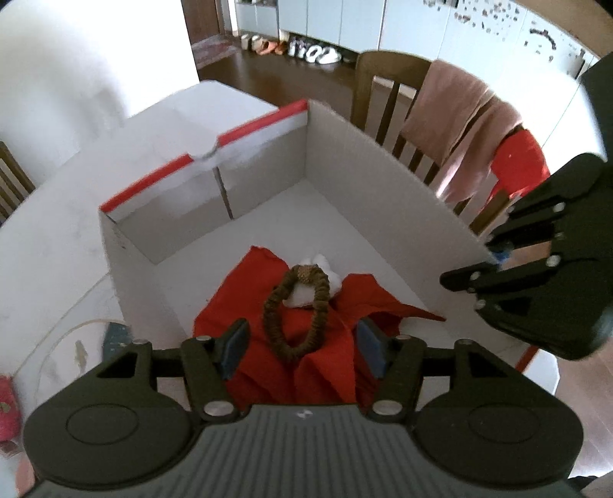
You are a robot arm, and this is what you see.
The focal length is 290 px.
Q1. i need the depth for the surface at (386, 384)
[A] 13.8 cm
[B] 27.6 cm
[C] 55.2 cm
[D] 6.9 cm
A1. [D] 6.9 cm

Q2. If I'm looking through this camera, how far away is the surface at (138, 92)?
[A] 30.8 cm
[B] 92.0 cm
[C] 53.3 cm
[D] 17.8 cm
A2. [B] 92.0 cm

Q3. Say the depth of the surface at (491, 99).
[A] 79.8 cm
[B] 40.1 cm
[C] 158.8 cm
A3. [B] 40.1 cm

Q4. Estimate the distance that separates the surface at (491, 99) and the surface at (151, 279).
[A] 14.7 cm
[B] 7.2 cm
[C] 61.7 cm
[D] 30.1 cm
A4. [C] 61.7 cm

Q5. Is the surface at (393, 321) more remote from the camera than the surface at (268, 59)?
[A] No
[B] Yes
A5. [A] No

